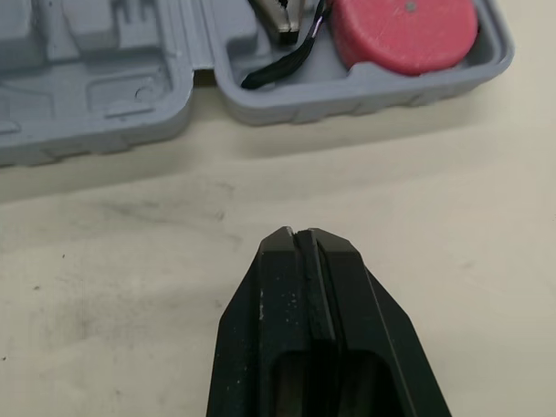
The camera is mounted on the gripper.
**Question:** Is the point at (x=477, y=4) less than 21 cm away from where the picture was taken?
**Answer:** yes

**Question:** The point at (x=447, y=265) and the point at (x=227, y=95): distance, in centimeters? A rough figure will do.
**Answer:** approx. 9 cm

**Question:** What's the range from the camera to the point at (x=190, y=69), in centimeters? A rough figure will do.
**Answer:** approx. 11 cm

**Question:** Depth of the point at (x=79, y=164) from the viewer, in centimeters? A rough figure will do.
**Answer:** approx. 12 cm

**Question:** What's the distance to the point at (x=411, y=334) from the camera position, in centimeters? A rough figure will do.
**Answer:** approx. 6 cm

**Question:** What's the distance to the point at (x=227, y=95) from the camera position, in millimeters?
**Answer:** approx. 112 mm

